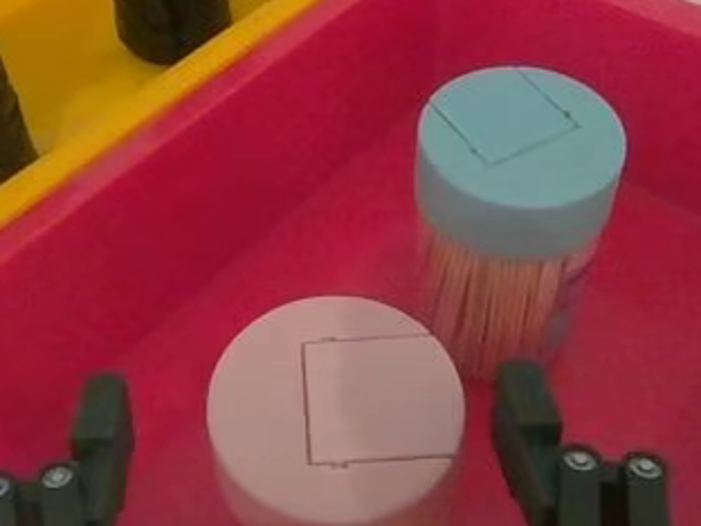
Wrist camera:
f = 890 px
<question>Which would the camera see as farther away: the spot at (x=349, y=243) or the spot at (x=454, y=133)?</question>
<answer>The spot at (x=349, y=243)</answer>
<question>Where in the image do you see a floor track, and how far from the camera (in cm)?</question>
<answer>Not visible</answer>
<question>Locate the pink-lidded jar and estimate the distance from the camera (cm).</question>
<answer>(x=338, y=452), 15.9 cm</answer>
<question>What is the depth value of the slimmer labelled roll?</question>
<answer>Not found</answer>
